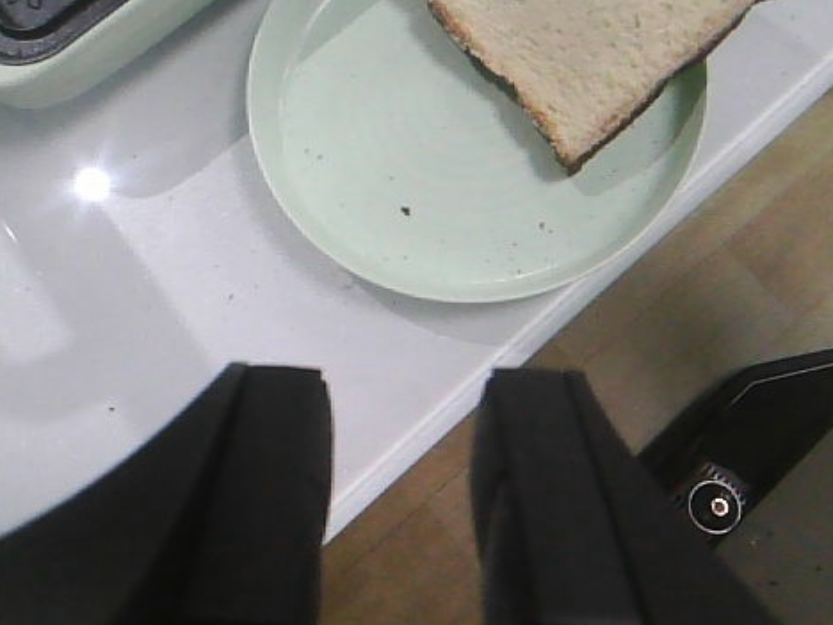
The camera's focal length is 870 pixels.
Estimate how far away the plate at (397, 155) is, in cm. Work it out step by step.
Real span: about 17.7 cm
Edges: (262, 25), (642, 232)
Apparent span = sqrt((642 - 262)^2 + (232 - 25)^2) = 433 px
Depth = focal length * real span / apparent span = 870 * 17.7 / 433 = 35.6 cm
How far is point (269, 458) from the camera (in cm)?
9.4
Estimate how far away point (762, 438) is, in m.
0.891
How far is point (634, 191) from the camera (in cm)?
35.1
